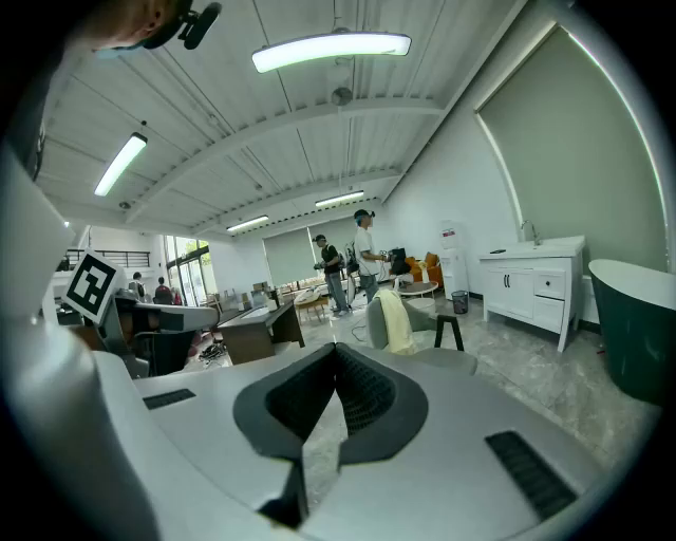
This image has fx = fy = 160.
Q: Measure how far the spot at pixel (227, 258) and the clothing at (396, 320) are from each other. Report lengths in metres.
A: 5.774 m
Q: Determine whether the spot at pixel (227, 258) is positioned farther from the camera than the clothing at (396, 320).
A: Yes.
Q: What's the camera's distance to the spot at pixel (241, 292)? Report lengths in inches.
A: 191.3 in or so.
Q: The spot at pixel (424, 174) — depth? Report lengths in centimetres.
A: Roughly 261.6 cm from the viewpoint.
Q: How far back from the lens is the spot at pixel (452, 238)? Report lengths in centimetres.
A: Close to 217.4 cm.
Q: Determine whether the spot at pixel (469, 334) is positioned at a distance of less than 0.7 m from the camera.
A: No.
